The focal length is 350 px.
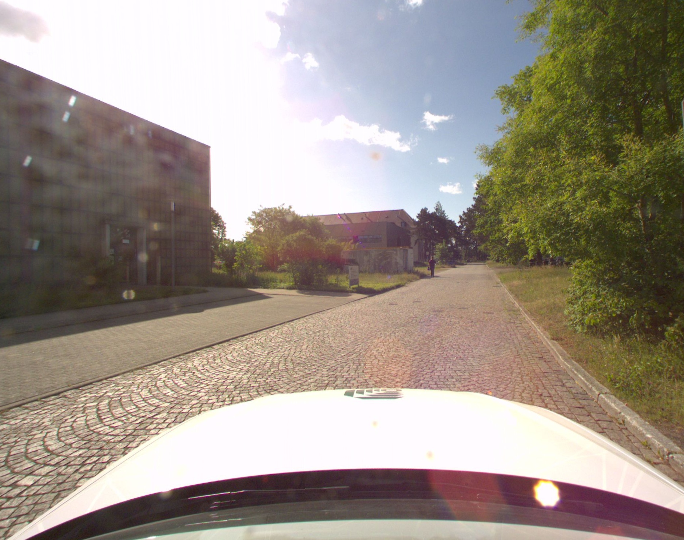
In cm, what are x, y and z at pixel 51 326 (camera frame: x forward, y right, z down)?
(871, -662, 125)

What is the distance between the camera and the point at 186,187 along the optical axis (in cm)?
2548

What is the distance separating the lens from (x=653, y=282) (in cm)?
514

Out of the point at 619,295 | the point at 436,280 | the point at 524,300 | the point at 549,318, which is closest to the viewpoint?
the point at 619,295

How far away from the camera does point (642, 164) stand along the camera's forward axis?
4.90 metres

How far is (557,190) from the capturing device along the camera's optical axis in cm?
621

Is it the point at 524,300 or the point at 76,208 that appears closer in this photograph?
the point at 524,300

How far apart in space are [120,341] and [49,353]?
3.45ft

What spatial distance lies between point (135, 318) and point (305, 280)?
10799mm

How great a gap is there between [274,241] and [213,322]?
25.0m

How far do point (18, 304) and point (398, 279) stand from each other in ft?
59.3

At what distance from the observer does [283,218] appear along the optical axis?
35189 millimetres

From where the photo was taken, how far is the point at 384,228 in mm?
77452

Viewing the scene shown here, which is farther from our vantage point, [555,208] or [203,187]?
[203,187]

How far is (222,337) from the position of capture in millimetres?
7232

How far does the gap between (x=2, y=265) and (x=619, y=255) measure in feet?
72.4

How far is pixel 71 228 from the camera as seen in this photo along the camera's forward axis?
18.9m

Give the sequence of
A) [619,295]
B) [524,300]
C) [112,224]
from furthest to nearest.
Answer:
1. [112,224]
2. [524,300]
3. [619,295]

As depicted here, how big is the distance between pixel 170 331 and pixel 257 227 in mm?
30469

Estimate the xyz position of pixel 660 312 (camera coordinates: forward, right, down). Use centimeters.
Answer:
(452, 436, 58)

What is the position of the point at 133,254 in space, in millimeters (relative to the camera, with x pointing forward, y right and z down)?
(22024, -12294, -944)

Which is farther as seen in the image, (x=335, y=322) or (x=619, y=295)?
(x=335, y=322)

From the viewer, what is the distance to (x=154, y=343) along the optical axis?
682cm
